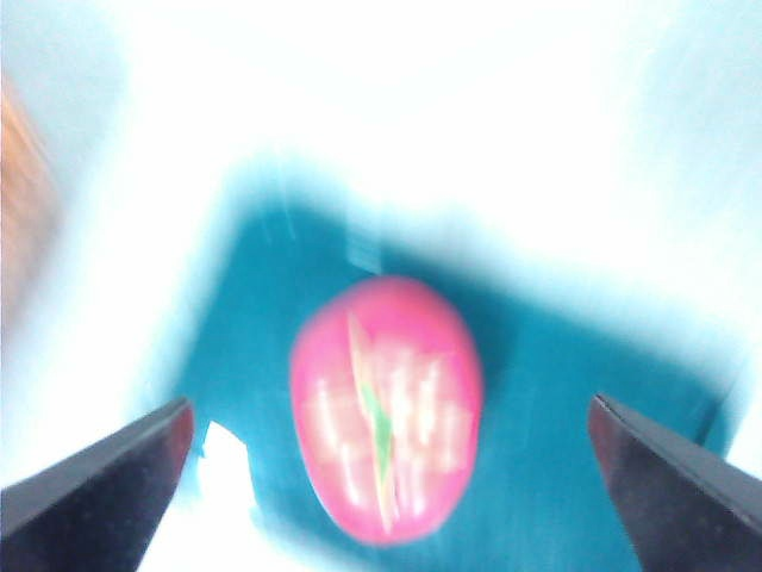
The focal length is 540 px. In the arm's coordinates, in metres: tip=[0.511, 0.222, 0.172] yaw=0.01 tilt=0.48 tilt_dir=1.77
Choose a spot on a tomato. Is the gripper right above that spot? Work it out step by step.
Tomato: at (388, 406)
Where the gripper would land: (411, 386)
Offset right in the image ≈ -0.008 m
Offset up in the image ≈ -0.007 m
Image right, in the arm's axes = (cos(yaw), sin(yaw)) = (cos(0.01), sin(0.01)) = (1.000, 0.010)
Image up, in the arm's axes = (-sin(yaw), cos(yaw)) = (-0.010, 1.000)
Move = offset right × image right + offset up × image up = -0.008 × (1.000, 0.010) + (-0.007) × (-0.010, 1.000) = (-0.008, -0.007) m
Target = tip + move = (0.511, 0.222) + (-0.008, -0.007) = (0.503, 0.215) m
Length of the move = √((-0.008)² + (-0.007)²) = 0.011 m
Lined up (within 0.02 m)? 0.011 < 0.02, so yes
